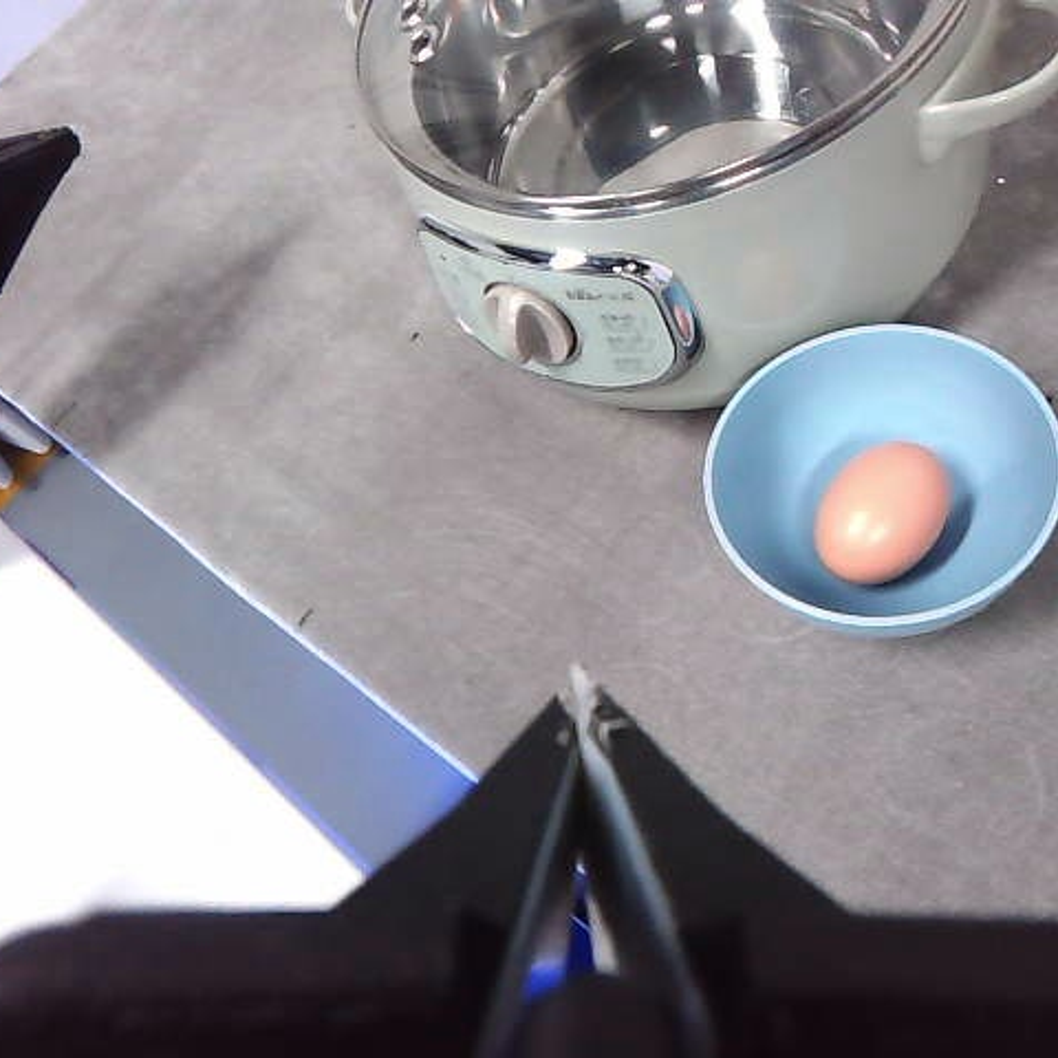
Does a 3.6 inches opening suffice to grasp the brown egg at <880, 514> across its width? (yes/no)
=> Yes
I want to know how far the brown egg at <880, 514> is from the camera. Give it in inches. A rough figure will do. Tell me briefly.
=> The depth is 14 inches.
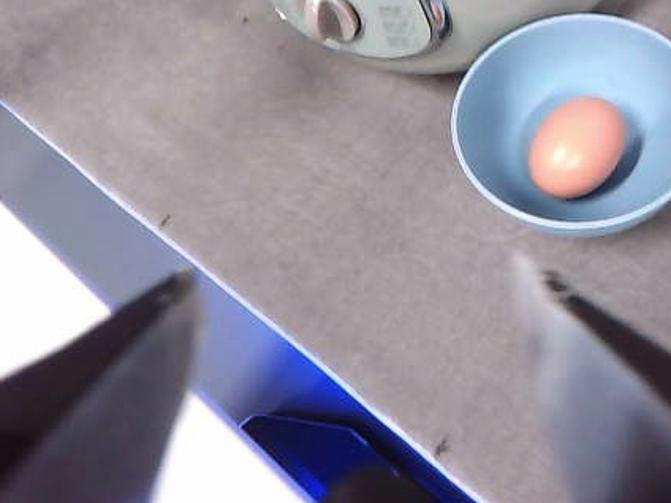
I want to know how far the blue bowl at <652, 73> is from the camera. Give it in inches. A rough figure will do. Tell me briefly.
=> The depth is 14 inches.
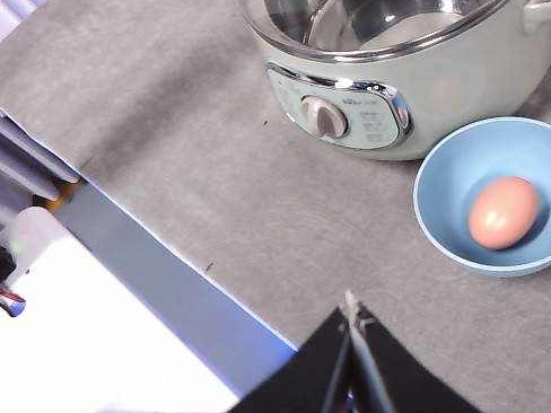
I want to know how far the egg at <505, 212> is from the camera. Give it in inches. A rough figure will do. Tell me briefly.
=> The depth is 14 inches.
